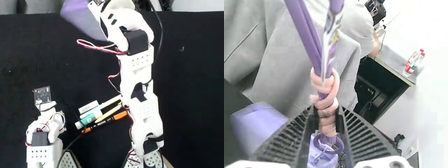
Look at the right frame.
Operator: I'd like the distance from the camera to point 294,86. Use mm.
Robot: Point 294,86 sits about 529 mm away.
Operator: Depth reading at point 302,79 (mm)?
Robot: Its depth is about 516 mm.
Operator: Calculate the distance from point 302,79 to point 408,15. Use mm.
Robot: Just about 1307 mm.
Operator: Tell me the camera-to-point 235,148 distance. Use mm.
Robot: 379 mm, roughly.
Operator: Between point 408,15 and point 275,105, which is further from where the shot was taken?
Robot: Point 408,15 is the more distant one.
